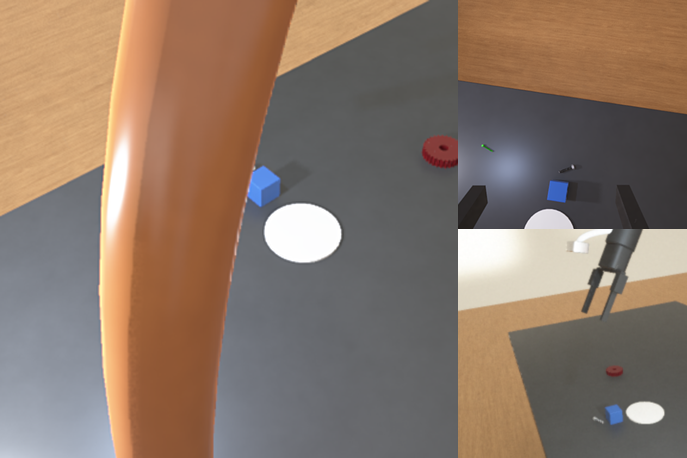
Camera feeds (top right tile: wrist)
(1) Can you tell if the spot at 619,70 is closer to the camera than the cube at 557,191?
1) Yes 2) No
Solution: 2
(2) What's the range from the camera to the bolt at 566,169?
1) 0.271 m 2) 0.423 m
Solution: 2
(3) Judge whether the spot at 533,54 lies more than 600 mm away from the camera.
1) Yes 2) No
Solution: 1
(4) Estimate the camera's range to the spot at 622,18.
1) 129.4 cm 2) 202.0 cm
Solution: 1
